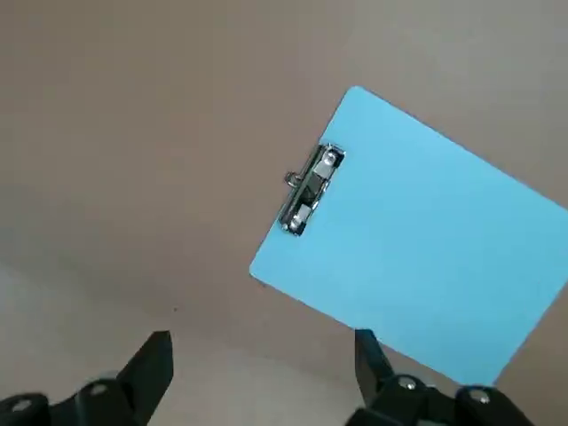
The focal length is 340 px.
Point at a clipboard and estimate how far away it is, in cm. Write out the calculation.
Location: (418, 248)
Edge pixels: (293, 173), (538, 320)
Size in the image = √((538 - 293)² + (320 - 173)²) = 286 px
Physical size ≈ 31.7 cm
Depth = focal length · physical size / size in the image = 340 · 31.7 / 286 = 37.7 cm
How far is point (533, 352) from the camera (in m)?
0.384
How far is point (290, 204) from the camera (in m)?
0.353
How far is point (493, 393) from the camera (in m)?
0.092
